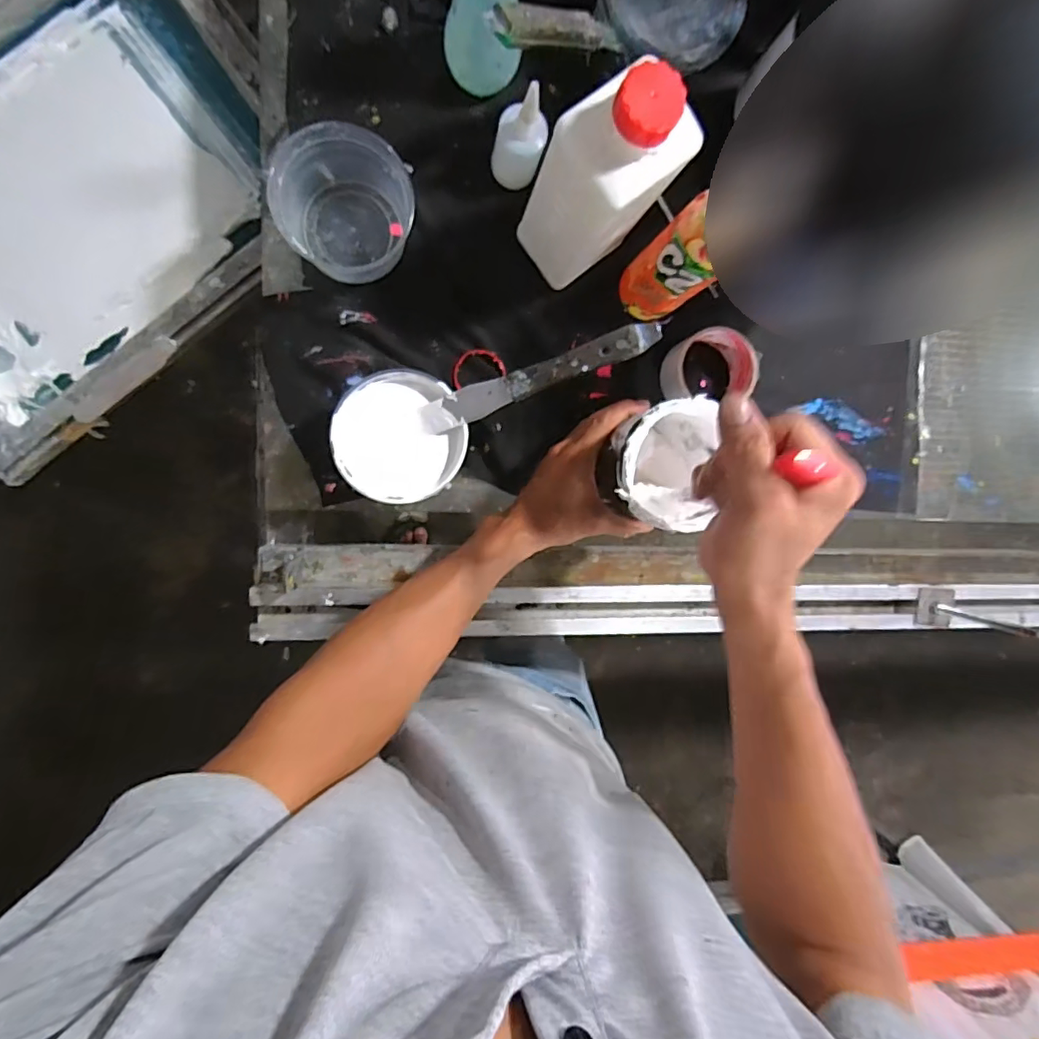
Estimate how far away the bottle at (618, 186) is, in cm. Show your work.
Opposite edges: (679, 73), (526, 253)
Real size ≈ 19.0 cm
Apparent size = √((679 − 526)² + (253 − 73)²) = 236 px
Focal length ≈ 550 px
Distance = focal length × real size / apparent size = 550 × 19.0 / 236 = 44.3 cm
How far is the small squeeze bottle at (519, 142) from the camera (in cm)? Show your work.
Opposite edges: (534, 80), (510, 191)
Real size ≈ 10.0 cm
Apparent size = √((534 − 510)² + (191 − 80)²) = 114 px
Distance = focal length × real size / apparent size = 550 × 10.0 / 114 = 48.2 cm
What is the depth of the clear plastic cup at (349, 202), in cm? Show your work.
Opposite edges: (339, 121), (339, 282)
Real size ≈ 14.3 cm
Apparent size = 282 − 121 = 161 px
Distance = focal length × real size / apparent size = 550 × 14.3 / 161 = 48.9 cm
